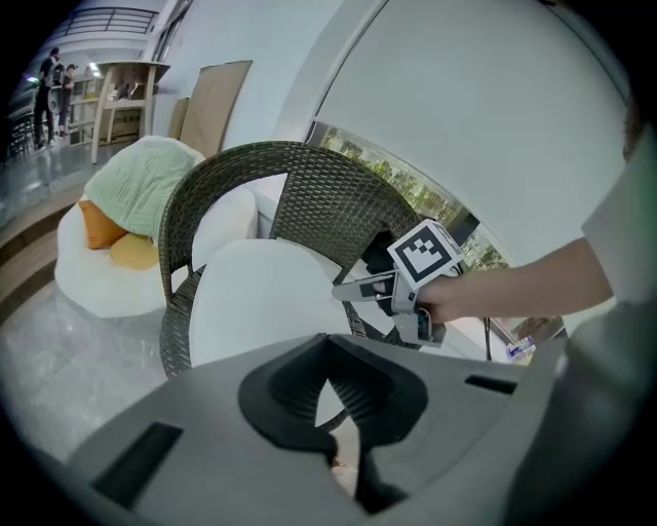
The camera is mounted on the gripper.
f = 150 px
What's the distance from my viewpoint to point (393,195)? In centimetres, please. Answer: Close to 36.3 centimetres.
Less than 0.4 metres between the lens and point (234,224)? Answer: No.
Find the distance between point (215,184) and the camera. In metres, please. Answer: 0.254 metres, roughly.
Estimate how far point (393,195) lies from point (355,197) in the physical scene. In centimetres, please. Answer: Around 9.9 centimetres.
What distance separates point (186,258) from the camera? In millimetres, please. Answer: Somewhere near 247 millimetres.
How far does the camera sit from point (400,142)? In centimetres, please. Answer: I'd say 52.2 centimetres.
